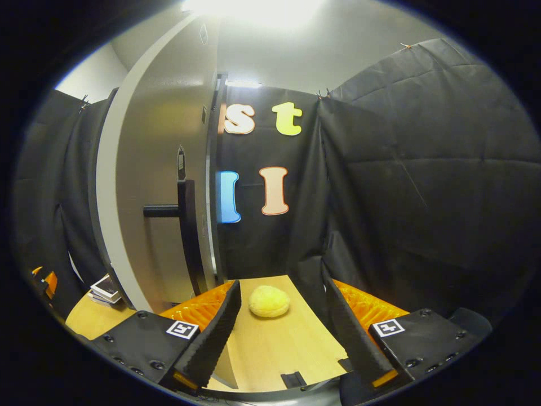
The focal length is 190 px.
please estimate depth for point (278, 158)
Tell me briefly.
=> About 969 mm from the camera.
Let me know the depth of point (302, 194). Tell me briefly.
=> It's roughly 1007 mm from the lens.
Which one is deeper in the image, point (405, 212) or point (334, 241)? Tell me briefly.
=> Point (334, 241) is further away.
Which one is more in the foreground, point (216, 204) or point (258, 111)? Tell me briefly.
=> Pretty sure it's point (216, 204).
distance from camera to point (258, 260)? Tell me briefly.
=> Estimated at 965 mm.
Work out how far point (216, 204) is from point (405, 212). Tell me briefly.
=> Best guess: 614 mm.
